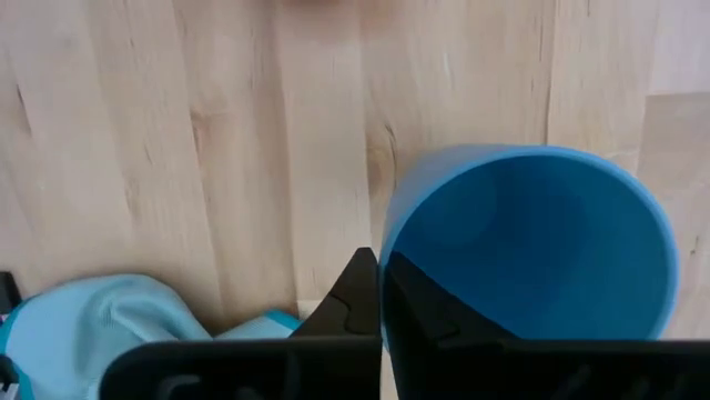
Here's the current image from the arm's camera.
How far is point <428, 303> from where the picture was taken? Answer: 7.2 cm
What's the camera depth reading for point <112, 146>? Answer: 18.2 cm
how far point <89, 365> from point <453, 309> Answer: 19.8 cm
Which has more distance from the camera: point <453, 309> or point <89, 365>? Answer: Point <89, 365>
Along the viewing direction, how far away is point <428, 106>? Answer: 17.1 cm
